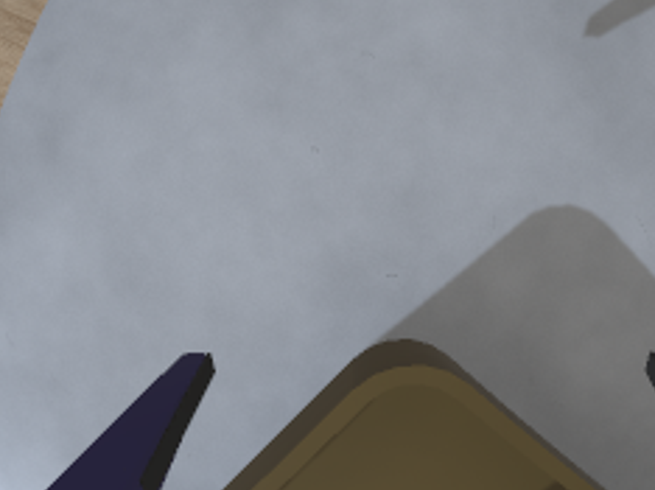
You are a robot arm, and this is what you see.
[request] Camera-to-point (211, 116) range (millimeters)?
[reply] 190
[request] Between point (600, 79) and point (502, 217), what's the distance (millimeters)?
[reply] 66
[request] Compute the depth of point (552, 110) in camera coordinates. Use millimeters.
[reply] 184
